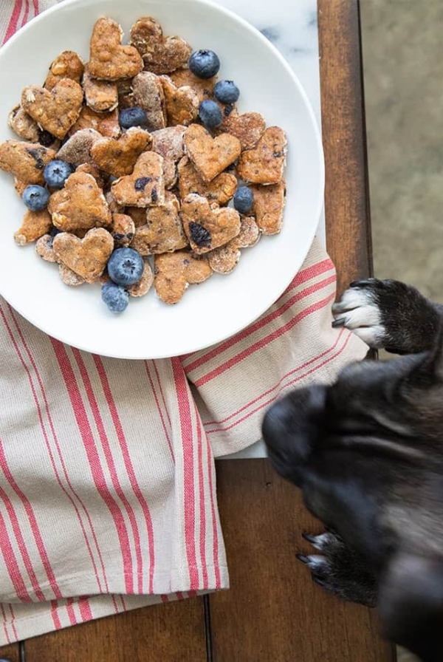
Input: Distance of the spot at (32, 470) relative to the heart-shaped dog treat at (79, 205)? Report lengths in millimeters. Just the number.
Output: 175
Input: Camera-to-spot at (421, 267) range? Report lengths in millimeters. Just the number.
Output: 868
Input: Find the distance between the spot at (345, 417) and the camera. Report lengths in millimeters. Just the number.
Output: 574
Input: Checking: how far is the heart-shaped dog treat at (79, 205) from my camera right now? Report lengths in millimeters. Just the number.
Output: 632
Input: Measure the oatmeal dog treat at (111, 53) to the spot at (345, 417), straight line. Report lengths in millimeters. Just the number.
Output: 254
Input: What's the depth of the oatmeal dog treat at (111, 53) in this frame? Report lengths in millimeters. Just the number.
Output: 633
Input: How far into the scene is the spot at (32, 470), counting from the camera? Report lengths in millimeters. Just the number.
Output: 685
